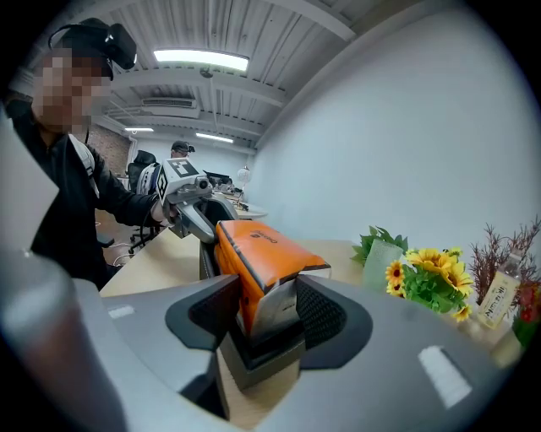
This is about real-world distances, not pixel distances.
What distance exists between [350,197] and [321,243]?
497 mm

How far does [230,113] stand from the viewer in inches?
117.12

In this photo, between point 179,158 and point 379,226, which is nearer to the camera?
point 179,158

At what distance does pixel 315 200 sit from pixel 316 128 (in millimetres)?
881

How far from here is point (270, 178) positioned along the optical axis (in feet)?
8.576

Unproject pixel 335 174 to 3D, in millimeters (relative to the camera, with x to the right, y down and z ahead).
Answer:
(562, -361, 1024)

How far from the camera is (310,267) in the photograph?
3.96 inches

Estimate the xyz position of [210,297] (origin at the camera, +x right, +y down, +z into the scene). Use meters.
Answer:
(-0.034, 0.047, 0.061)

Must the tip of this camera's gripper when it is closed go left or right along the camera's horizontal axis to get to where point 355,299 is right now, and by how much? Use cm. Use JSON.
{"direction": "right", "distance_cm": 5.0}

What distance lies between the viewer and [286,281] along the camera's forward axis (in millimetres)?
87

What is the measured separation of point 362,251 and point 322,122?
1419 millimetres

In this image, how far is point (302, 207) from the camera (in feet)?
4.787

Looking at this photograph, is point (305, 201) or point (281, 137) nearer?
point (305, 201)

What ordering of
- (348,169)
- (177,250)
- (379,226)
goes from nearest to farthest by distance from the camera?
1. (177,250)
2. (379,226)
3. (348,169)

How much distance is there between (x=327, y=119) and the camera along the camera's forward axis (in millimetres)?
1113

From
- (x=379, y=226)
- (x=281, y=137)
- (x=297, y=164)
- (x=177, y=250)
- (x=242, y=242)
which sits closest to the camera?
(x=242, y=242)

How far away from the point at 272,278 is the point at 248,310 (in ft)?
0.120

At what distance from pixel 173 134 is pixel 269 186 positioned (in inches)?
172.72

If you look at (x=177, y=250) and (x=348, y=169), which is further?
(x=348, y=169)

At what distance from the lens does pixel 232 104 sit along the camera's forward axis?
2.531 meters

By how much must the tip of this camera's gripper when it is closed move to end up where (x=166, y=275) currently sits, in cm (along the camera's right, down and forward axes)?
(-21.0, 7.2, 9.8)

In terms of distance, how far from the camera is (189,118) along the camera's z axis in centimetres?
279.8

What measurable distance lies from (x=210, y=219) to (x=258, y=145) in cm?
451.7

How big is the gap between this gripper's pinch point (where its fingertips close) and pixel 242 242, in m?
0.035

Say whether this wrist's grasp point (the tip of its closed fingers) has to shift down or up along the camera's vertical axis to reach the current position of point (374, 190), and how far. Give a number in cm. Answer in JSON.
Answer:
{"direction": "up", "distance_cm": 21.4}

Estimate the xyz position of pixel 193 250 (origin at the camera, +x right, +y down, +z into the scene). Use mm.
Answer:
(-225, 101, 328)

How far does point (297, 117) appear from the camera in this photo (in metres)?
1.719
